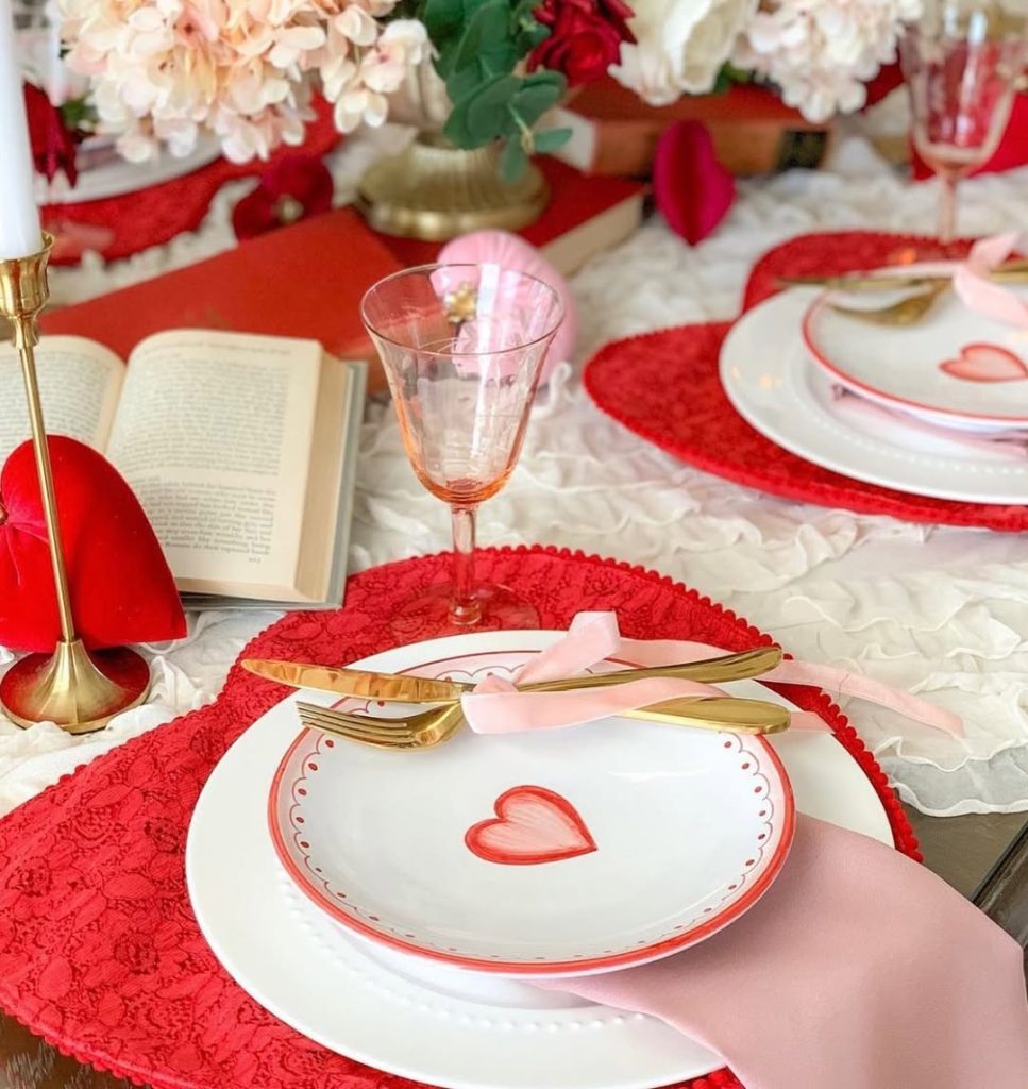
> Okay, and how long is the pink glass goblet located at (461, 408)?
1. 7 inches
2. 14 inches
1.
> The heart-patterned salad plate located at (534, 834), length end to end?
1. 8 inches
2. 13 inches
1.
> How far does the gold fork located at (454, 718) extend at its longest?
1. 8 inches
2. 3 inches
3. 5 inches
1.
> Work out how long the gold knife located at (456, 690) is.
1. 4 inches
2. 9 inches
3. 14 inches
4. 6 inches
2.
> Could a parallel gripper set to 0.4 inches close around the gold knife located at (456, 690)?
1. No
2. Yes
1.
